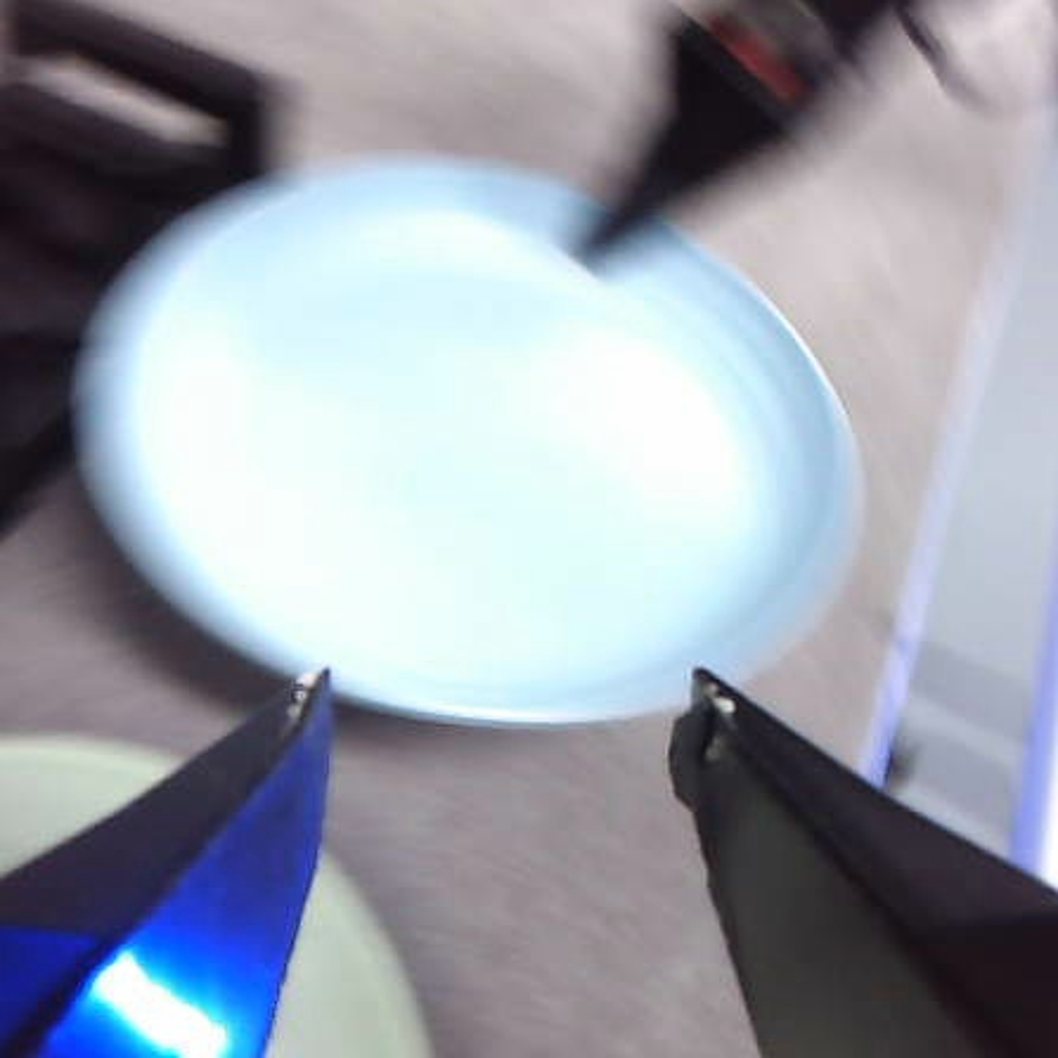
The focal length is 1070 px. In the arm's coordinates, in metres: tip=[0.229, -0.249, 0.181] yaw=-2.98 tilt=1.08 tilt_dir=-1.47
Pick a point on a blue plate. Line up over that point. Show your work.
Blue plate: at (436, 460)
Where the gripper would land: below the image
Offset right in the image ≈ -0.009 m
Offset up in the image ≈ 0.187 m
Image right, in the arm's axes = (cos(yaw), sin(yaw)) = (cos(-2.98), sin(-2.98)) = (-0.987, -0.161)
Image up, in the arm's axes = (-sin(yaw), cos(yaw)) = (0.161, -0.987)
Move = offset right × image right + offset up × image up = -0.009 × (-0.987, -0.161) + 0.187 × (0.161, -0.987) = (0.039, -0.183) m
Target = tip + move = (0.229, -0.249) + (0.039, -0.183) = (0.268, -0.432) m
Length of the move = √(0.039² + (-0.183)²) = 0.187 m
Already lined up (within 0.02 m)? 0.187 ≥ 0.02, so no
